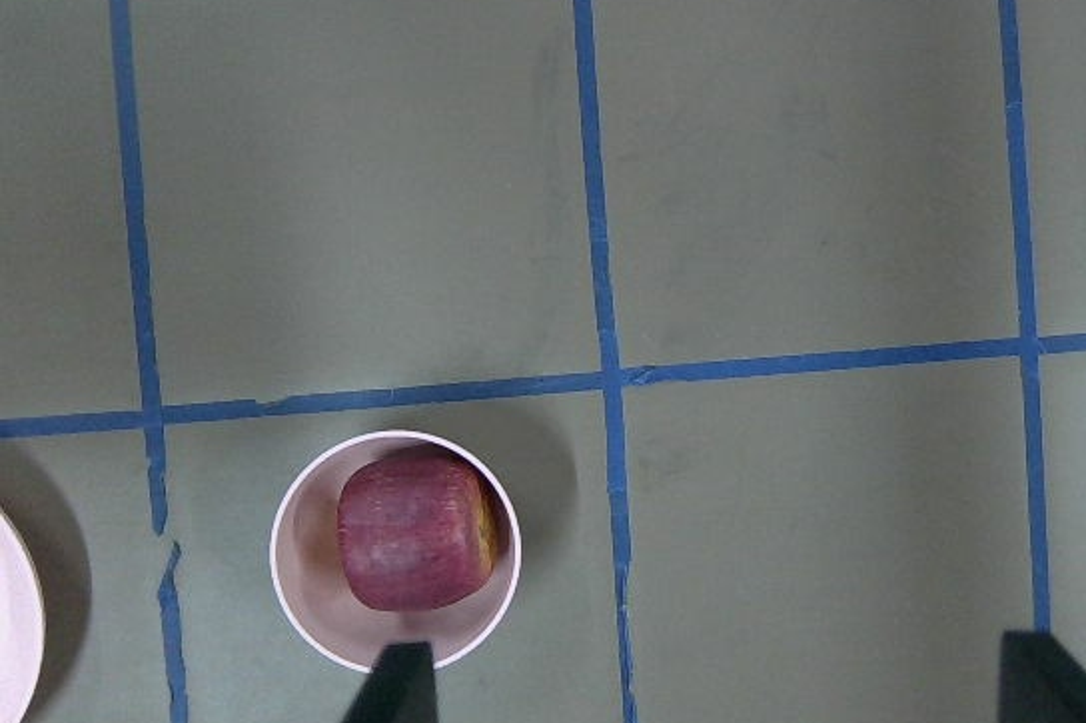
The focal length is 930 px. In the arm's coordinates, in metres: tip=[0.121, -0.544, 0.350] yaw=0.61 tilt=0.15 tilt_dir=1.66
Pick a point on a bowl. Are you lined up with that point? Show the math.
Bowl: pixel (348, 632)
Spot straight below the gripper: (623, 449)
Gap right in the picture ≈ -0.143 m
Gap up in the picture ≈ -0.086 m
Picture right, in the arm's axes = (cos(yaw), sin(yaw)) = (cos(0.61), sin(0.61)) = (0.820, 0.573)
Picture up, in the arm's axes = (-sin(yaw), cos(yaw)) = (-0.573, 0.820)
Move = gap right * picture right + gap up * picture up = -0.143 * (0.820, 0.573) + (-0.086) * (-0.573, 0.820) = (-0.068, -0.152) m
Goal = tip + move = (0.121, -0.544) + (-0.068, -0.152) = (0.053, -0.696) m
Distance to move = sqrt((-0.068)^2 + (-0.152)^2) = 0.167 m
Lined up (within 0.02 m)? 0.167 >= 0.02, so no
